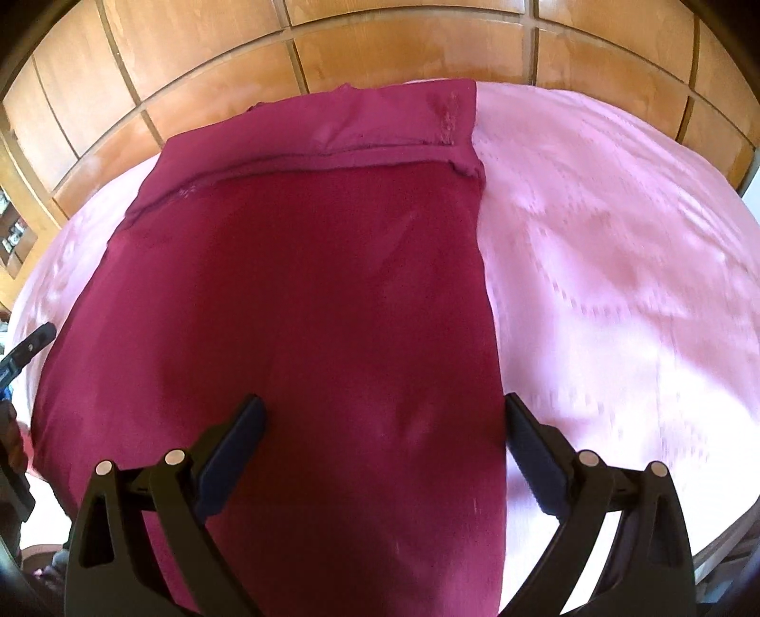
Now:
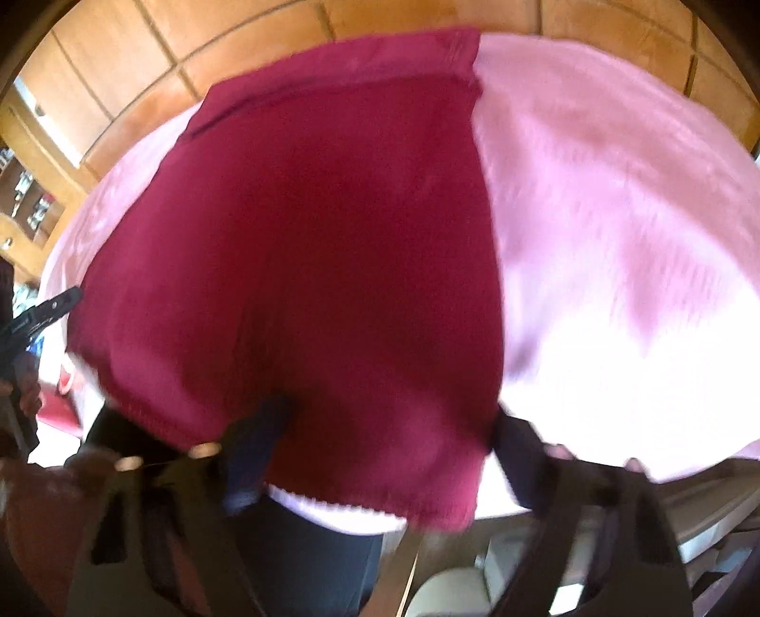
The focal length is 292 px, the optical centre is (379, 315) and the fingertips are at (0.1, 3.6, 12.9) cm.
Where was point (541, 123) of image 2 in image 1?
[551, 228]
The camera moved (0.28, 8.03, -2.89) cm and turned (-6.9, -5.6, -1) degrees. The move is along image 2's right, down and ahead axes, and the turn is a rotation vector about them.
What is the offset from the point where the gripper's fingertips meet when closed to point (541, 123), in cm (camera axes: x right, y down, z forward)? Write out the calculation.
Same point in image 1: (551, 228)
Lens distortion: too large to triangulate
Estimated depth ≈ 15.0 cm
Right of the camera ≈ 11.5 cm
Down from the camera ≈ -13.7 cm
Offset = (right, down, depth) - fingertips = (11.5, -13.7, 15.0) - (0.1, 3.6, 12.9) = (11.4, -17.3, 2.1) cm
Between the fingers? no
